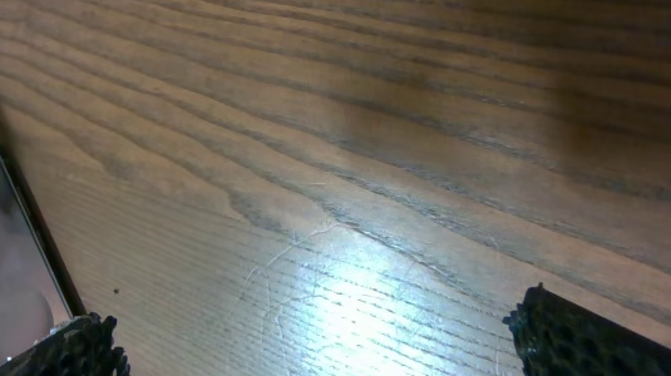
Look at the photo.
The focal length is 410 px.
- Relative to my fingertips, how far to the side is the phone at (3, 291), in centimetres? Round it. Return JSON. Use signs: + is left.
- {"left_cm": 18}
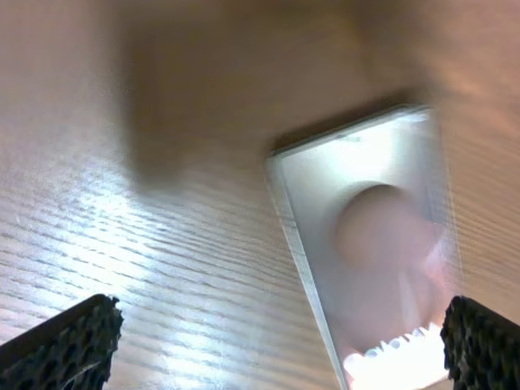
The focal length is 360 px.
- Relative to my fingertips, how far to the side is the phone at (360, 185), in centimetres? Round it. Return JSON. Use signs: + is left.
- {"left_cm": -4}
